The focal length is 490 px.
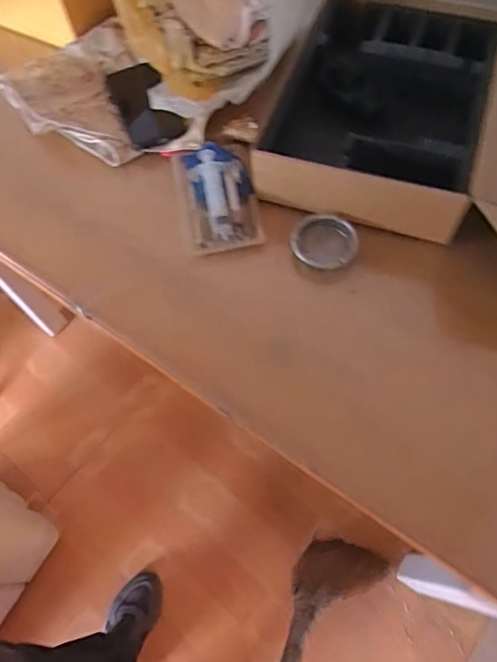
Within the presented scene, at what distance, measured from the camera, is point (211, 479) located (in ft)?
4.038

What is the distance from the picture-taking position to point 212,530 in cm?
117.8

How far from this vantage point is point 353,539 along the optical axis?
3.642 ft

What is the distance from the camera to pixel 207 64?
694mm

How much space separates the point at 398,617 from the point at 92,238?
221.8cm

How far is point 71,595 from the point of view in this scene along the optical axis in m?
1.126

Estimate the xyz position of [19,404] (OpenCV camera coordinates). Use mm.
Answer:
(-623, 199, 1333)

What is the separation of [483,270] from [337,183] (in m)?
0.205

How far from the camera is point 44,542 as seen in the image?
105.3 centimetres

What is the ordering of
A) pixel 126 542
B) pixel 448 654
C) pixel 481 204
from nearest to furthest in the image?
pixel 481 204
pixel 448 654
pixel 126 542

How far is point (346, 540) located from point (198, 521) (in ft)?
1.160

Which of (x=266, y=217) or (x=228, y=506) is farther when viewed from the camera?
(x=228, y=506)

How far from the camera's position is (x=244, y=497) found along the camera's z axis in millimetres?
1195

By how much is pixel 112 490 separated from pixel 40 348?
0.462 meters

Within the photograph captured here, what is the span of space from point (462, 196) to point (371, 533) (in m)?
0.823

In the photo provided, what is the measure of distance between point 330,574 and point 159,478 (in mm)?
473

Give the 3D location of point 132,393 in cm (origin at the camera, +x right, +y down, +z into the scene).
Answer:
(-31.0, 16.5, 130.4)

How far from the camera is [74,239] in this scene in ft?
8.561

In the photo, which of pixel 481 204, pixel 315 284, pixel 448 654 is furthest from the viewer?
pixel 448 654

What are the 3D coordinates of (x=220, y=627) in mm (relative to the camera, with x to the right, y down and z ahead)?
(-62, 658, 1086)

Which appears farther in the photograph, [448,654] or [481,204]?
[448,654]

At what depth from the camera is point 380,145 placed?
0.607 meters

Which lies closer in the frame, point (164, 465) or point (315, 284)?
point (315, 284)
